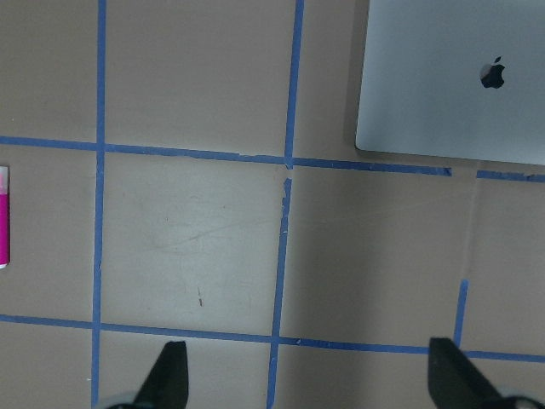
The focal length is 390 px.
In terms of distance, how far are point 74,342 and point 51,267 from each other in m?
0.106

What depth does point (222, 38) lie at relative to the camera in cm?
47.4

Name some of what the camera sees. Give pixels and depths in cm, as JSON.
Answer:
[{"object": "pen", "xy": [2, 221], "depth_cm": 49.8}]

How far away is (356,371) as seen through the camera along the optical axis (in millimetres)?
528

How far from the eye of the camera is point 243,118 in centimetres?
48.6

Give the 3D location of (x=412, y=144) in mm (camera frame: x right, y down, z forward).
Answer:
(167, -73, 483)

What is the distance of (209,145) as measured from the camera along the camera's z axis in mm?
491

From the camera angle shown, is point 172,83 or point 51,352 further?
point 51,352

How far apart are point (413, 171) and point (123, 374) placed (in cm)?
46.7

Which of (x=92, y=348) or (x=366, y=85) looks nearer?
(x=366, y=85)

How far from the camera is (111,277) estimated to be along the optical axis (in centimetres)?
51.6

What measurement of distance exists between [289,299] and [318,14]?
355 millimetres

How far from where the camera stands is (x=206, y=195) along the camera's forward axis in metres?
0.500

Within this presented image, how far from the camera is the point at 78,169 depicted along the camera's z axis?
1.633 ft

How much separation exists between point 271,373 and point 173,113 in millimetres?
363

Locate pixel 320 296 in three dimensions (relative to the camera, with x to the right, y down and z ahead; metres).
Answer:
(0.058, 0.121, 0.514)

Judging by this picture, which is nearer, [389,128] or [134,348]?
[389,128]

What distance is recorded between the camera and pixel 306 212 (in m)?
0.500
